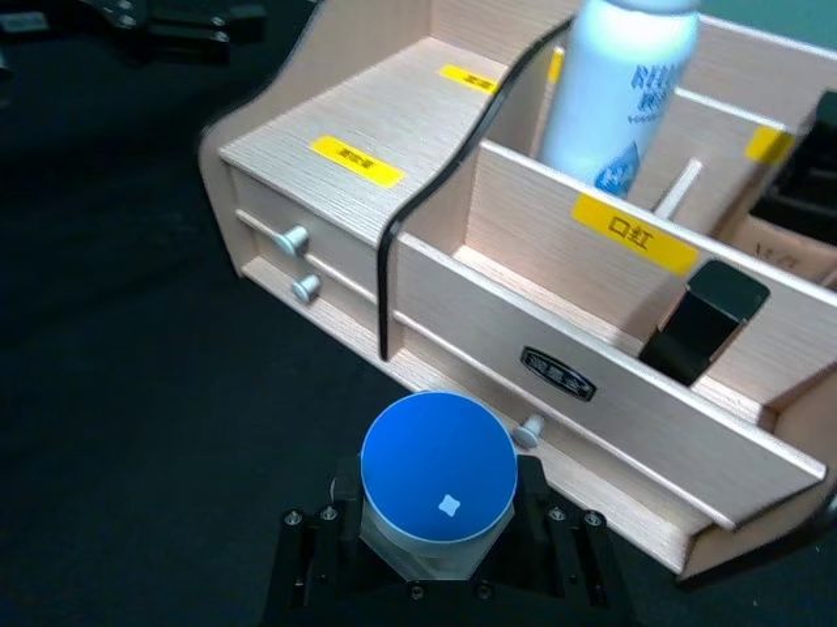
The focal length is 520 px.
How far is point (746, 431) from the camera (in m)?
0.16
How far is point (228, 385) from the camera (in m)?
0.26
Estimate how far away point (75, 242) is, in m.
0.32
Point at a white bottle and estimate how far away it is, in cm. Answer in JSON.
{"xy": [632, 46], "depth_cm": 17.1}
